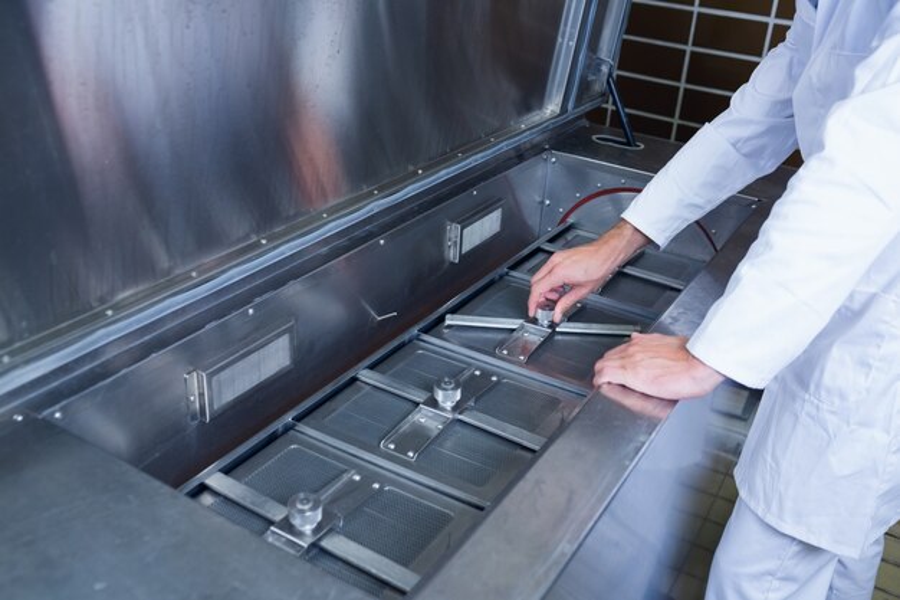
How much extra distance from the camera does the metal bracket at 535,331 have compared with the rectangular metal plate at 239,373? 33 centimetres.
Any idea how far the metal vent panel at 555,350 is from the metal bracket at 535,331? 5 centimetres.
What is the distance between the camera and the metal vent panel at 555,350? 216 centimetres.
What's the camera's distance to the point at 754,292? 170 centimetres.
